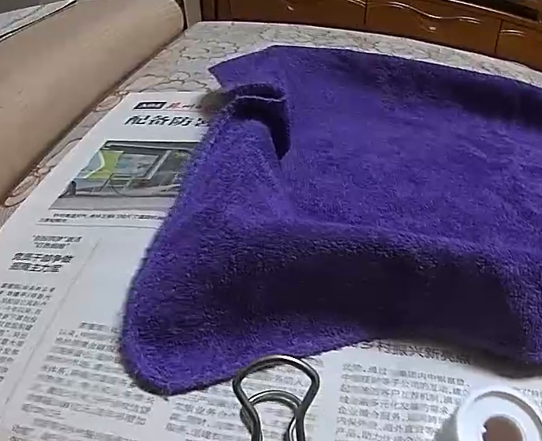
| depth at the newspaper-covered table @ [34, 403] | 13.4cm |
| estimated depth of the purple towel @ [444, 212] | 21.7cm |
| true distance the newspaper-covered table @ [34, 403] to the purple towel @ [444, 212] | 18.7cm |
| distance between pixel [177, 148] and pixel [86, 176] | 5.2cm |
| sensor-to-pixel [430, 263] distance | 14.3cm |
